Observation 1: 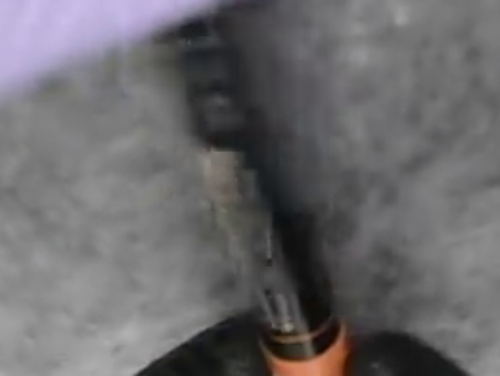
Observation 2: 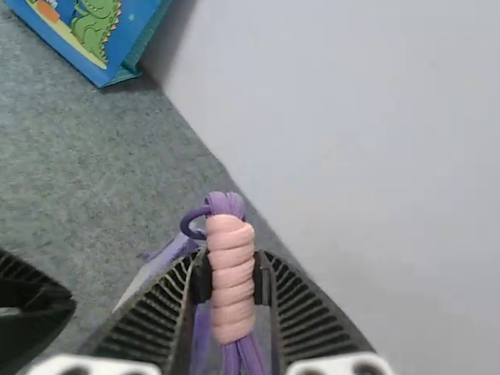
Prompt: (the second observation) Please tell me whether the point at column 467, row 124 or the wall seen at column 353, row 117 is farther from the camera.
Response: the wall seen at column 353, row 117

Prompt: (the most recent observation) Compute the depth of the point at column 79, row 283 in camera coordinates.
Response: ~307 millimeters

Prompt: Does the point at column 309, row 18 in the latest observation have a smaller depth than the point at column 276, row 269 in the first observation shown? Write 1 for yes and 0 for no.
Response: 0

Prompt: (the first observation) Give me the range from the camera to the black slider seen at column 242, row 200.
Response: ~115 millimeters

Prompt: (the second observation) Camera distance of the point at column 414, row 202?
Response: ~379 millimeters

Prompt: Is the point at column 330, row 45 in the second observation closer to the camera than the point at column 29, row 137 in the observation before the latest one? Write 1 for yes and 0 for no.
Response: 0

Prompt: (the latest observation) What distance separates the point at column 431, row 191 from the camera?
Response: ~367 millimeters

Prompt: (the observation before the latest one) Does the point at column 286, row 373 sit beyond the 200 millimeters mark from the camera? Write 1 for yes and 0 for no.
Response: 0

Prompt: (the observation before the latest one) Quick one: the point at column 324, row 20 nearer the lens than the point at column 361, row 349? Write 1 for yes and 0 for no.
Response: 1

